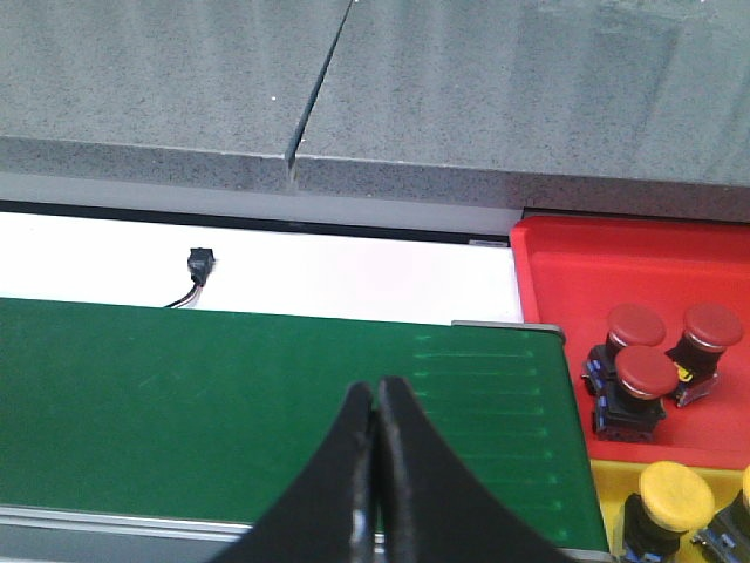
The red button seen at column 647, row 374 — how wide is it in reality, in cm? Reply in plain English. The real width of the red button seen at column 647, row 374 is roughly 3.5 centimeters.
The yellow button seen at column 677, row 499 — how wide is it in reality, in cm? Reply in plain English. The real width of the yellow button seen at column 677, row 499 is roughly 3.7 centimeters.
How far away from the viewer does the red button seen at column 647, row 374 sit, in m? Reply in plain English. From where the picture was taken, the red button seen at column 647, row 374 is about 0.365 meters away.
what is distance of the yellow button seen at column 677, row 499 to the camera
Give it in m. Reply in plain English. The yellow button seen at column 677, row 499 lies at roughly 0.308 meters from the camera.
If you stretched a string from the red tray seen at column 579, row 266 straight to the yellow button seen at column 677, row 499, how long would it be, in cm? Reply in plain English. The actual distance between the red tray seen at column 579, row 266 and the yellow button seen at column 677, row 499 is close to 27.7 centimeters.
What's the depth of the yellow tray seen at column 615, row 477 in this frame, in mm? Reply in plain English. The distance between the lens and the yellow tray seen at column 615, row 477 is 374 millimeters.
